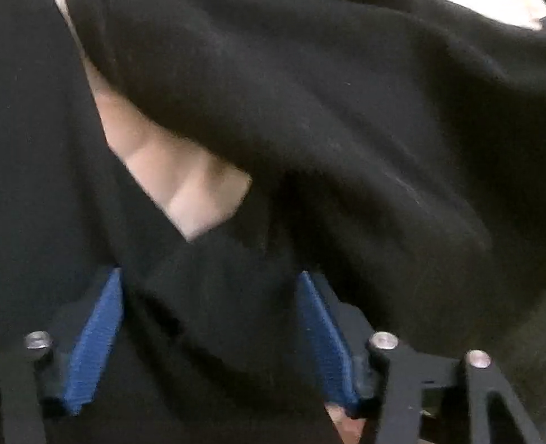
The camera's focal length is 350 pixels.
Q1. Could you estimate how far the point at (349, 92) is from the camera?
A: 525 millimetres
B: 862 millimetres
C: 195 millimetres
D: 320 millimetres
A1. C: 195 millimetres

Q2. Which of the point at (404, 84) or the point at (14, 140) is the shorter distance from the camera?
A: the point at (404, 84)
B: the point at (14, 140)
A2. B: the point at (14, 140)

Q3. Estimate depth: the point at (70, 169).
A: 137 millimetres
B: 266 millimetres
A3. A: 137 millimetres

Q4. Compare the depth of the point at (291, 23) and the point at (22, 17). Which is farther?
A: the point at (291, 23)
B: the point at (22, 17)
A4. A: the point at (291, 23)

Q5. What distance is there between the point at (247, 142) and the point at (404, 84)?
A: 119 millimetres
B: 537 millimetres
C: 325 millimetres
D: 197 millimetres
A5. A: 119 millimetres

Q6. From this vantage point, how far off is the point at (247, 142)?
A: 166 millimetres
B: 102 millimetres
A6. A: 166 millimetres

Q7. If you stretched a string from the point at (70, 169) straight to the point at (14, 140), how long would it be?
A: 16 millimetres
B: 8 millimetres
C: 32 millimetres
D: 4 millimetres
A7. C: 32 millimetres

